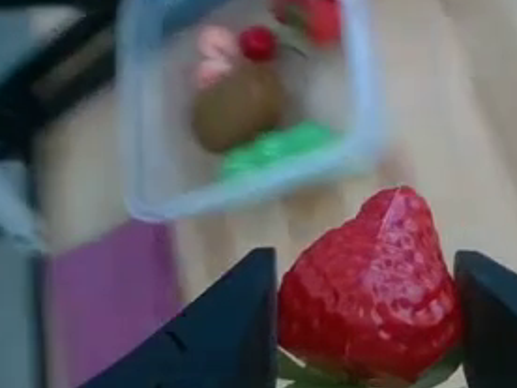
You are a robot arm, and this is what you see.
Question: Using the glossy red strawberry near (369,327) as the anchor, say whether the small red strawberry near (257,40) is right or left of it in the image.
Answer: Left

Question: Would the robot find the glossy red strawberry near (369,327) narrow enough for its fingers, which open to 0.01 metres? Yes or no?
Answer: No

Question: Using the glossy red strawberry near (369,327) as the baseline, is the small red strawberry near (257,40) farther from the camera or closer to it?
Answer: Farther

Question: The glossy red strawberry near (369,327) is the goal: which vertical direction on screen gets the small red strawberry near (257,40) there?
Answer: Down

